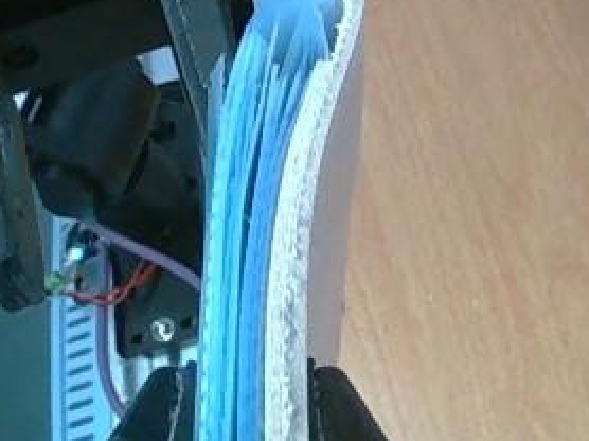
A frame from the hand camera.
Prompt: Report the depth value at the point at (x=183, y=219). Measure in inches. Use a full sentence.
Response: As far as I can tell, the point at (x=183, y=219) is 20.8 inches from the camera.

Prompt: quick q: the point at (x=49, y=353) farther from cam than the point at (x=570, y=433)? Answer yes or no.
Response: yes

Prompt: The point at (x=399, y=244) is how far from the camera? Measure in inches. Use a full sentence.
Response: Looking through the camera, the point at (x=399, y=244) is about 19.3 inches away.

